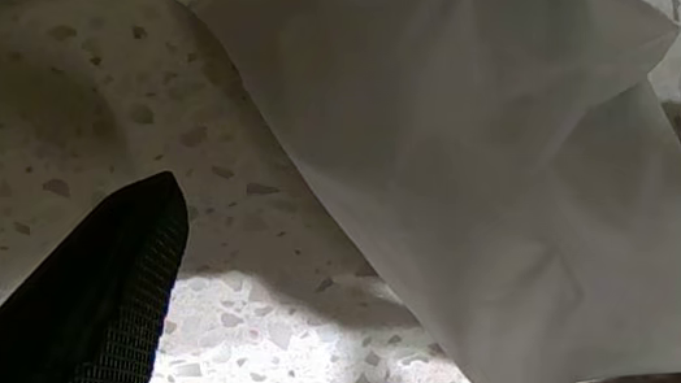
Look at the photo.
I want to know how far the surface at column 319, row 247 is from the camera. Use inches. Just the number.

5.6

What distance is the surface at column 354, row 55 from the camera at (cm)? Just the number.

11.9

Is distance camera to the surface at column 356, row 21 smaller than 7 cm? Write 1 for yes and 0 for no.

0

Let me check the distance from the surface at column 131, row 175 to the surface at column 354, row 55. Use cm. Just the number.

4.3

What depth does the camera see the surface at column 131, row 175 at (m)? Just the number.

0.138

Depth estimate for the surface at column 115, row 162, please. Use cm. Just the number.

13.7

